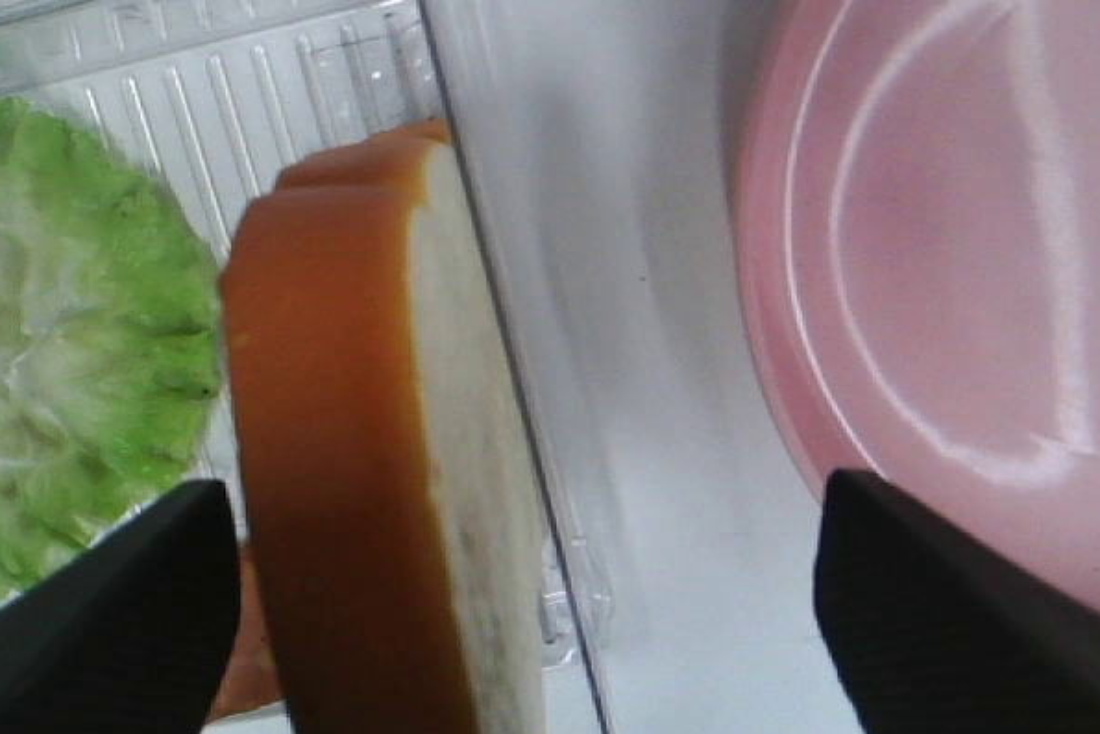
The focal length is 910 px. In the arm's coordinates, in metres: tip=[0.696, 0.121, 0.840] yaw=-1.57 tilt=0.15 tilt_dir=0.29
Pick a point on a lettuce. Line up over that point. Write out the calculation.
Lettuce: at (76, 302)
Where the gripper would land: (523, 539)
Gap right in the picture ~ -0.111 m
Gap up in the picture ~ 0.006 m
Picture right, in the arm's axes = (cos(yaw), sin(yaw)) = (cos(-1.57), sin(-1.57)) = (0.001, -1.000)
Picture up, in the arm's axes = (-sin(yaw), cos(yaw)) = (1.000, 0.001)
Move = gap right * picture right + gap up * picture up = -0.111 * (0.001, -1.000) + 0.006 * (1.000, 0.001) = (0.006, 0.111) m
Target = tip + move = (0.696, 0.121) + (0.006, 0.111) = (0.702, 0.232) m
Distance to move = sqrt(0.006**2 + 0.111**2) = 0.111 m
Already lined up (within 0.02 m)? 0.111 >= 0.02, so no
